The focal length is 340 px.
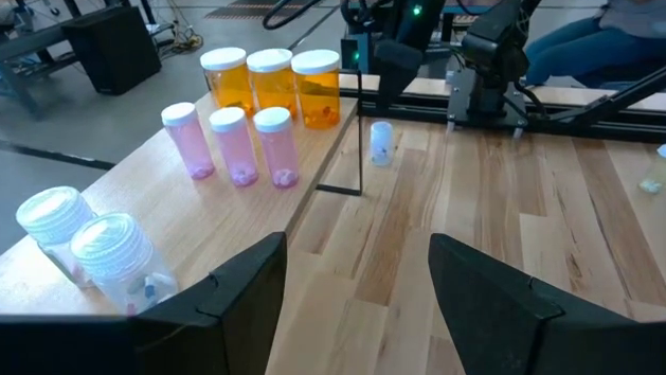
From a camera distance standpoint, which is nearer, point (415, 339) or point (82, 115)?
point (415, 339)

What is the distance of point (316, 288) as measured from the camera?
376 millimetres

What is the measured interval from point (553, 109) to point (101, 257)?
25.98 inches

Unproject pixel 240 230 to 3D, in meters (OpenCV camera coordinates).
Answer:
(-0.067, 0.031, 0.251)

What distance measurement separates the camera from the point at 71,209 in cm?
19.5

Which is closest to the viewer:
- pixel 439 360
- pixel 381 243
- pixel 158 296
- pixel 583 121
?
pixel 158 296

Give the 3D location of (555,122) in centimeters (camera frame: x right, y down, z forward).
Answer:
(35.8, -10.5, 54.8)

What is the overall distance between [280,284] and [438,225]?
369mm

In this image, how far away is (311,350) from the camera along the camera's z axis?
1.061 ft

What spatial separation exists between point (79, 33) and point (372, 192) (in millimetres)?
3234

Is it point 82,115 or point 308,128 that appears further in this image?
point 82,115

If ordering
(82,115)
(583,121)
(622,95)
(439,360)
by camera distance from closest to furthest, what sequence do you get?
(439,360), (622,95), (583,121), (82,115)

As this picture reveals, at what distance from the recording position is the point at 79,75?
11.186ft

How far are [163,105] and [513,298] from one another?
10.211 feet

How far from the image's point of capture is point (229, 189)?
0.287 meters

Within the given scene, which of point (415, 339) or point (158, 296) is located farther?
point (415, 339)

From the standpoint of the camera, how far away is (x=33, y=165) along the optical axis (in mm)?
2253

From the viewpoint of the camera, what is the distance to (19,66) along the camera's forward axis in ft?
9.711

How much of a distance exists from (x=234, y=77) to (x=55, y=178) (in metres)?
2.400

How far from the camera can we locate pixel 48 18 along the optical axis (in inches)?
124.44

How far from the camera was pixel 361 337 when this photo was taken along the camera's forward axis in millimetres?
329

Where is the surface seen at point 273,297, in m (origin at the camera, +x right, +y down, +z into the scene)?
(-0.015, 0.028, 0.087)

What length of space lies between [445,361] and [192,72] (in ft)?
11.506
